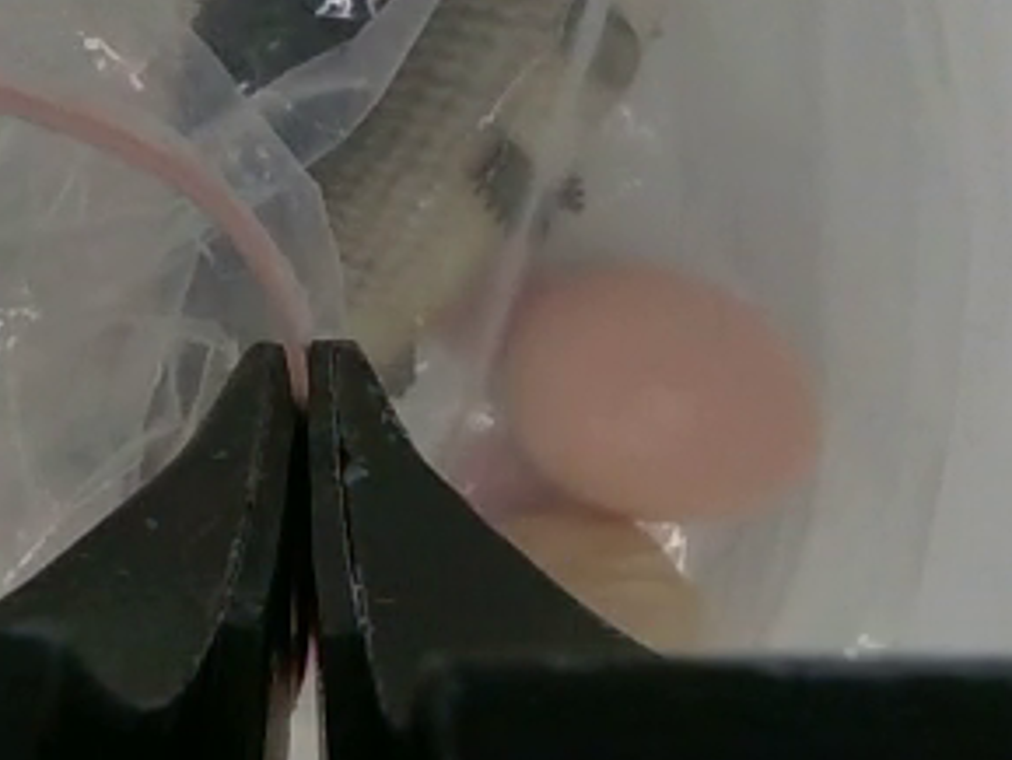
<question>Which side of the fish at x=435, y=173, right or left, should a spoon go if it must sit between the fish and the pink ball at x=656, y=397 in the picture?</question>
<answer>right</answer>
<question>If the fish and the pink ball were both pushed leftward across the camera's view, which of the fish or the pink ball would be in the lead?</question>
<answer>the fish</answer>
